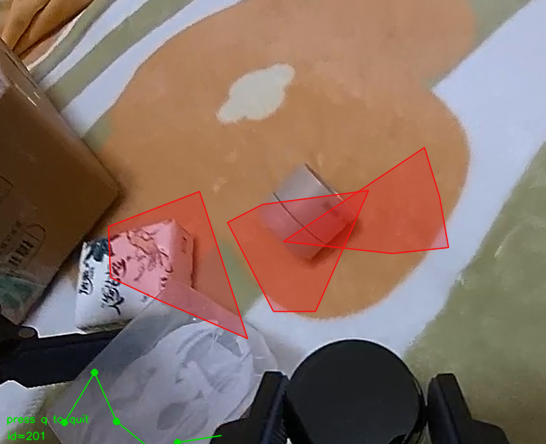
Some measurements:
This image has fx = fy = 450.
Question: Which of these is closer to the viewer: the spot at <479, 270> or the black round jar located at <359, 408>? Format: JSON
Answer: {"result": "black round jar located at <359, 408>"}

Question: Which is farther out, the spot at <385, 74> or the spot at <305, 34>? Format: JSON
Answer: {"result": "spot at <305, 34>"}

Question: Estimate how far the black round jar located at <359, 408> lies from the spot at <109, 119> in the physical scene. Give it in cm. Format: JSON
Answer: {"result_cm": 28.1}

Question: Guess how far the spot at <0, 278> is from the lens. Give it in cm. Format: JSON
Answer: {"result_cm": 22.1}

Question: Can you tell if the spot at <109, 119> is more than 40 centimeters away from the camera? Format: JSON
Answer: {"result": false}

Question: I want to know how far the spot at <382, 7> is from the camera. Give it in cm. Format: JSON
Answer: {"result_cm": 27.3}

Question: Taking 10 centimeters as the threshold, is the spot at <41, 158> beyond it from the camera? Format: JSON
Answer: {"result": true}

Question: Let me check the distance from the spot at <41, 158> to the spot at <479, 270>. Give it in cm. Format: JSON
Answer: {"result_cm": 21.5}

